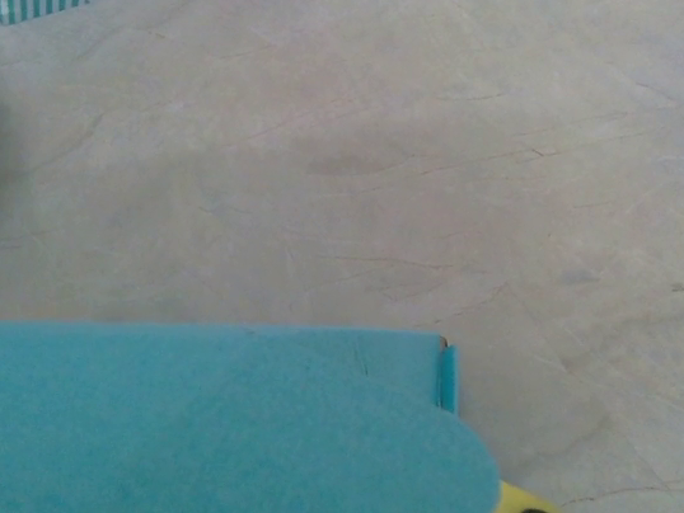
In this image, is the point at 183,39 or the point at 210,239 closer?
the point at 210,239

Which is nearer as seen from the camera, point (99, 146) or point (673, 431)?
point (673, 431)

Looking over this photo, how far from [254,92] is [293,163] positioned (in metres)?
0.060

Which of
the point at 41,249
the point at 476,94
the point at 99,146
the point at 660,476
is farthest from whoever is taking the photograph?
the point at 99,146

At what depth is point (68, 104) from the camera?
13.04 inches

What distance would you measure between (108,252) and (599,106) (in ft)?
0.817

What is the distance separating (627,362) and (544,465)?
4.7 centimetres

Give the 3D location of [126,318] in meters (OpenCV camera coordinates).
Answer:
(-0.104, 0.030, 0.243)

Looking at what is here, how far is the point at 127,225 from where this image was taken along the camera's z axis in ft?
0.883

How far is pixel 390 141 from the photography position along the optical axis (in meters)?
0.242

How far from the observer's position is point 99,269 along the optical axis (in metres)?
0.261

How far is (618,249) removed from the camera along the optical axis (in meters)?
0.189

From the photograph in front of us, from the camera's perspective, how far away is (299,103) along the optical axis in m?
0.271

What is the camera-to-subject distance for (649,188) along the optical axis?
19.5 cm

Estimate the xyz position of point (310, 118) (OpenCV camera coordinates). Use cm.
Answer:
(-1.6, -7.2, 26.4)

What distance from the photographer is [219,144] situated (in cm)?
27.5

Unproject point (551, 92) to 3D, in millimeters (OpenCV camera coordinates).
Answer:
(96, -76, 228)

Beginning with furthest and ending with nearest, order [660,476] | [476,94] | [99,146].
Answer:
1. [99,146]
2. [476,94]
3. [660,476]

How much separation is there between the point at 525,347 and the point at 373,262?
0.235ft

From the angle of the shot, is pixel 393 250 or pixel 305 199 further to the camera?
pixel 305 199

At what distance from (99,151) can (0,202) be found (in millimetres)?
71

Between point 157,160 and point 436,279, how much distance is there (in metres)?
0.175

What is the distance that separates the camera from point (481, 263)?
203mm
